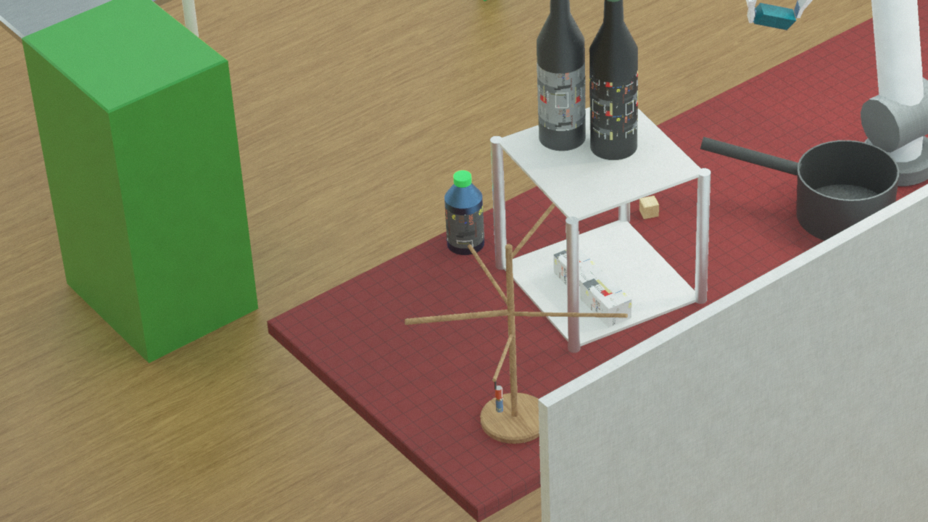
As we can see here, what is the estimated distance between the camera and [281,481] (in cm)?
500.1

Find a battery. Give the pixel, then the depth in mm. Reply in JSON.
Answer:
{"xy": [499, 399], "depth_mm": 3513}

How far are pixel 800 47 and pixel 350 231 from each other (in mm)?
1313

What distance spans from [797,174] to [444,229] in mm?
1636

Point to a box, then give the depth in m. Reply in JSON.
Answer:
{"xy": [596, 288], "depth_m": 3.954}

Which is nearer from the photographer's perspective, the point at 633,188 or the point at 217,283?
the point at 633,188

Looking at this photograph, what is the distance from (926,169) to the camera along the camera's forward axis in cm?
419.8

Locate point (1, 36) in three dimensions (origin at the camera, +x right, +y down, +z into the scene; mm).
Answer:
(-1205, -585, 6337)

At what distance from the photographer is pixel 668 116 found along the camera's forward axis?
5.943 metres

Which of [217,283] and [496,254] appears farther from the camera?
[217,283]

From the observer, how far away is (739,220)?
4.154 meters

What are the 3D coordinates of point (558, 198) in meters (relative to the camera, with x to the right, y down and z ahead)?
(0.148, -0.098, 3.792)

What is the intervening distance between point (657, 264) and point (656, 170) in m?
0.269

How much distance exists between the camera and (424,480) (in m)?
4.987

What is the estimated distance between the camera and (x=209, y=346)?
5.340 m

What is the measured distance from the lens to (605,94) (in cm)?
378.6

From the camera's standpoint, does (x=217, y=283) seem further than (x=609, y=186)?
Yes

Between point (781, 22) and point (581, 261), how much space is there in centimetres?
68.7

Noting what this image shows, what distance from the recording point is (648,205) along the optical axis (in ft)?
13.623
